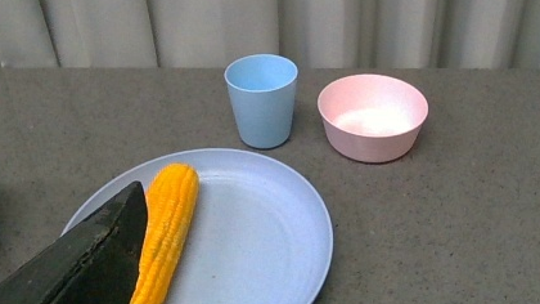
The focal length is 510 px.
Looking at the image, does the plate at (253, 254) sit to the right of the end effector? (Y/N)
N.
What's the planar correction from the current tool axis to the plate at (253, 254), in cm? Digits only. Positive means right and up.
-5.2, -27.3
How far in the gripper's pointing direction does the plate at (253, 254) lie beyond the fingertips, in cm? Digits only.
22.3
